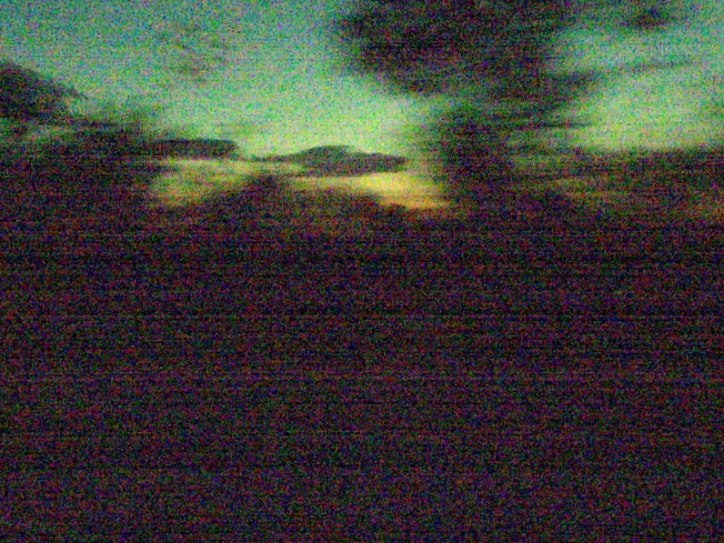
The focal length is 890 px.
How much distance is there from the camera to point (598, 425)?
30.1 feet

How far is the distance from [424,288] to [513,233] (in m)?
2.10

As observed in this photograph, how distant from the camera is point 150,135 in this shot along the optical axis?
2266 centimetres

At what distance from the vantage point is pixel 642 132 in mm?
17247

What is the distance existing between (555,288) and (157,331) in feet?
24.5

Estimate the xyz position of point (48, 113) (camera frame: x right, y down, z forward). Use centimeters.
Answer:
(-834, -405, 2352)

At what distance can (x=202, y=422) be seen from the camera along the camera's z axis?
9.28 metres

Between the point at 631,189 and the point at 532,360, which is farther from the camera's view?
the point at 631,189

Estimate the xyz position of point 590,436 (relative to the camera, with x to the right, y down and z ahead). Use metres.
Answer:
(2.18, 1.51, 8.60)

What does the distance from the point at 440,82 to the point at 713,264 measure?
637 cm

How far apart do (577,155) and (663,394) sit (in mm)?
7289

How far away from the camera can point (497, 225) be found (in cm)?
1788

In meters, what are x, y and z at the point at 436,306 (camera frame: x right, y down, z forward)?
(1.46, 0.67, 17.73)

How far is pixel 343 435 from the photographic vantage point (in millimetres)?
8549

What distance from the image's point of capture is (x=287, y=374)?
535 inches

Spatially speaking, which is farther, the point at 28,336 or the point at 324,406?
the point at 28,336

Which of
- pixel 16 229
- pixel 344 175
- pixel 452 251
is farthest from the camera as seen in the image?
pixel 16 229

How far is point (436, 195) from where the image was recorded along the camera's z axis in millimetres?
17484

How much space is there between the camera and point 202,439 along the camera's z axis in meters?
8.23

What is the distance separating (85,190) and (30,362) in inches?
299

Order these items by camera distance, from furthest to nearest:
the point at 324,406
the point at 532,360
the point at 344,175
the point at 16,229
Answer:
1. the point at 16,229
2. the point at 344,175
3. the point at 532,360
4. the point at 324,406

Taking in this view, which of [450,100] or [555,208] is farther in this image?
[450,100]

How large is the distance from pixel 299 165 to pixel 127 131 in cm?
471
